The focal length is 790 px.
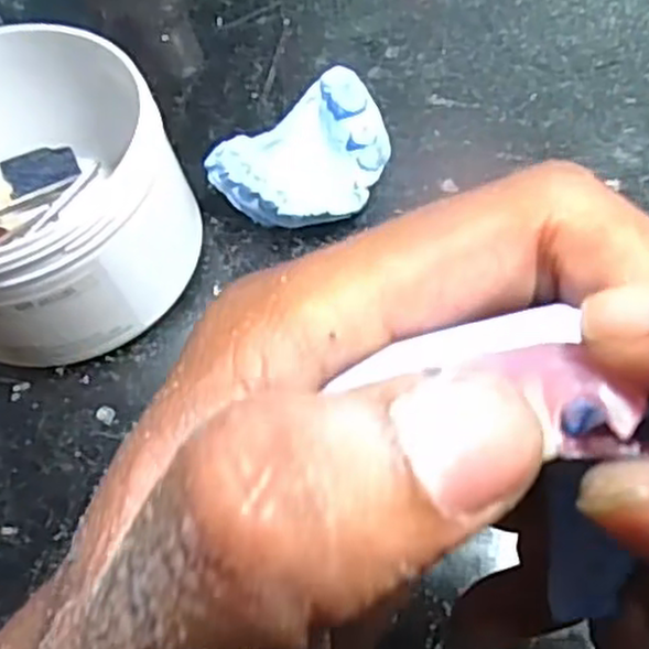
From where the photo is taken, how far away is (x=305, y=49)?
0.337m

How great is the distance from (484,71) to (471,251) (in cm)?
23.3

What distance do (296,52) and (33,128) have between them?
4.21 inches

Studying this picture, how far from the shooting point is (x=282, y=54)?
33.6 cm

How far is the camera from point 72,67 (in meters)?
0.295

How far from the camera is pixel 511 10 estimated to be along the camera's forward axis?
1.087 feet

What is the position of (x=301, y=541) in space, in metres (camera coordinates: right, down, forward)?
(-0.002, 0.017, 0.063)

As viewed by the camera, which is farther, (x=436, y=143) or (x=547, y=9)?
(x=547, y=9)

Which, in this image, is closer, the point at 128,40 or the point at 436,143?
the point at 436,143

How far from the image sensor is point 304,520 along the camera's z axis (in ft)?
0.209

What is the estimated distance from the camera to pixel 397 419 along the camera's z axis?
7.5 centimetres

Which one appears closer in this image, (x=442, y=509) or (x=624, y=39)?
(x=442, y=509)

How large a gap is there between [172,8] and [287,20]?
0.169 feet

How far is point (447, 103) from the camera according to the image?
1.012 feet

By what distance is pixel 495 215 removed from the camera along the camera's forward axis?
105 millimetres

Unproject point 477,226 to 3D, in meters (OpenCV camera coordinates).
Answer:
(0.021, -0.013, 0.105)

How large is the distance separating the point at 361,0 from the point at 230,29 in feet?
0.189

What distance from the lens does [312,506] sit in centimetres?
6.5

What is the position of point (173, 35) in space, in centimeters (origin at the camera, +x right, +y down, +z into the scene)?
(-6.2, -12.2, 35.1)

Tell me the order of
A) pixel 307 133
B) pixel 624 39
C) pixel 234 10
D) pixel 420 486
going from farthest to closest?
pixel 234 10 → pixel 624 39 → pixel 307 133 → pixel 420 486

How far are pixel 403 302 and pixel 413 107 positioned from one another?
22.0 centimetres

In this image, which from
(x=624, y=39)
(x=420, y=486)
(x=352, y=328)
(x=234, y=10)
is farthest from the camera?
(x=234, y=10)

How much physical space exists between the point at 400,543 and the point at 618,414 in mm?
28
